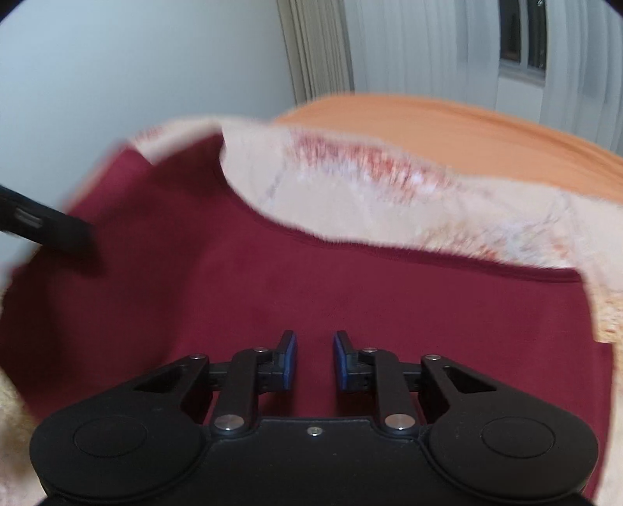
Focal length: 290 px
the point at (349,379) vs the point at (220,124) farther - The point at (220,124).
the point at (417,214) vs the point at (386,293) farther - The point at (417,214).
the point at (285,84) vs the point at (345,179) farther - The point at (285,84).
